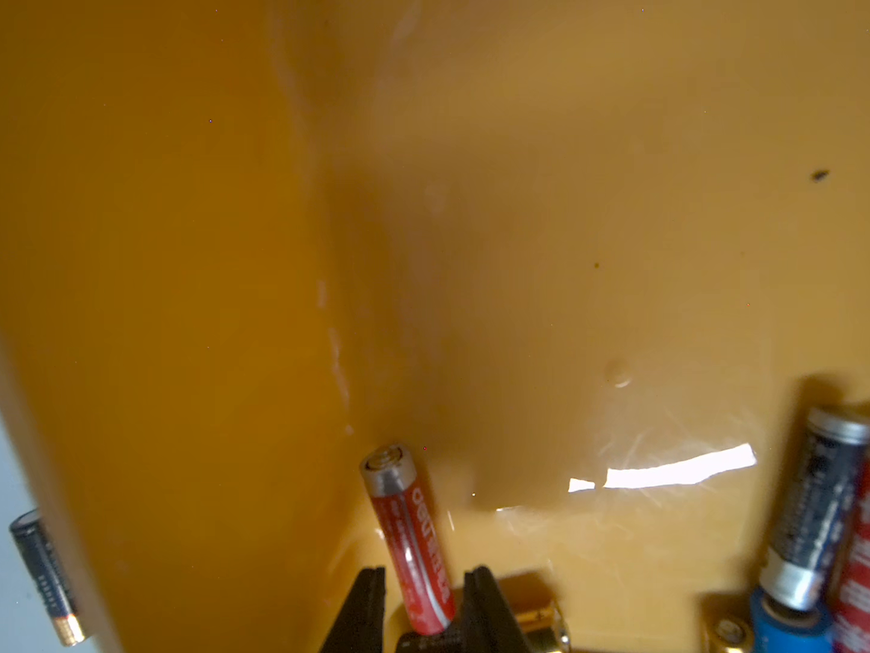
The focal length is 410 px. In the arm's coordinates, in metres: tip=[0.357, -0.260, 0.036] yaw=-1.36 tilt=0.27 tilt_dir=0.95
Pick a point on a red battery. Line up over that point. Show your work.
Red battery: pixel (407, 532)
Where the gripper would land: (435, 546)
Gap right in the picture ≈ -0.006 m
Gap up in the picture ≈ 0.004 m
Picture right, in the arm's axes = (cos(yaw), sin(yaw)) = (cos(-1.36), sin(-1.36)) = (0.209, -0.978)
Picture up, in the arm's axes = (-sin(yaw), cos(yaw)) = (0.978, 0.209)
Move = gap right · picture right + gap up · picture up = -0.006 · (0.209, -0.978) + 0.004 · (0.978, 0.209) = (0.003, 0.007) m
Goal = tip + move = (0.357, -0.260) + (0.003, 0.007) = (0.360, -0.253) m
Length of the move = √(0.003² + 0.007²) = 0.008 m
Lined up already (within 0.02 m)? 0.008 < 0.02, so yes
